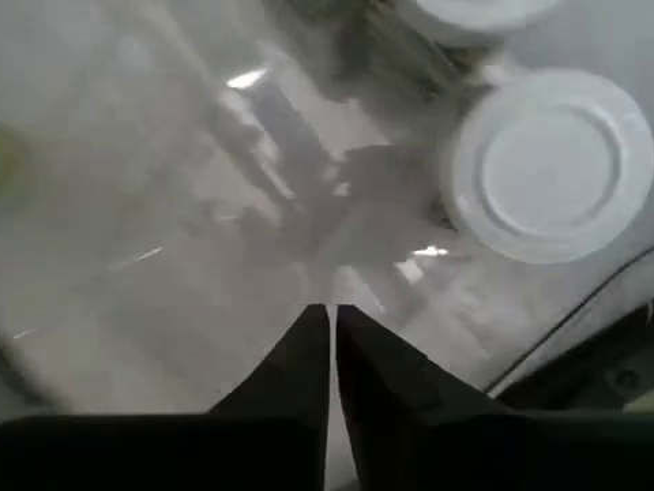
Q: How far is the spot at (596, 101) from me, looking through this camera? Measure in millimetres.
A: around 121 millimeters
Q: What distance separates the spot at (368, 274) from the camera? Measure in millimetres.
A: around 228 millimeters
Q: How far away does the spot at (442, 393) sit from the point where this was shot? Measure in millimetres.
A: around 64 millimeters
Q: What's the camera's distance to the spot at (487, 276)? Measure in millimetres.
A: around 223 millimeters
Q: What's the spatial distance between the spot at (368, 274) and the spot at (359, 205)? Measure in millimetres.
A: around 36 millimeters
